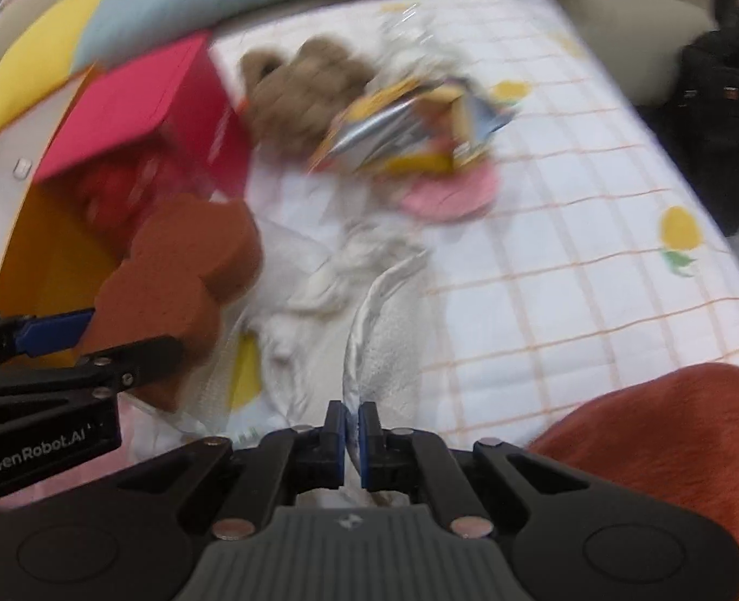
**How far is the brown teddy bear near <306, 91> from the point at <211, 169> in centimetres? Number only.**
9.1

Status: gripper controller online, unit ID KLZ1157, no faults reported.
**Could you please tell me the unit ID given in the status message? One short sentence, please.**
The unit ID is KLZ1157.

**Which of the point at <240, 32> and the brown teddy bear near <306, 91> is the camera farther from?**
point at <240, 32>

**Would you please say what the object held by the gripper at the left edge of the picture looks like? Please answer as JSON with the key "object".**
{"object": "reddish-brown sponge-like object shaped like a figure eight"}

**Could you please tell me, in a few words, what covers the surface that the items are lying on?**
A white checked cloth with yellow fruit prints

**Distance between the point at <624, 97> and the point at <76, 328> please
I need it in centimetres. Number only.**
92.5

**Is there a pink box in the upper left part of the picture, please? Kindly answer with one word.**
Yes

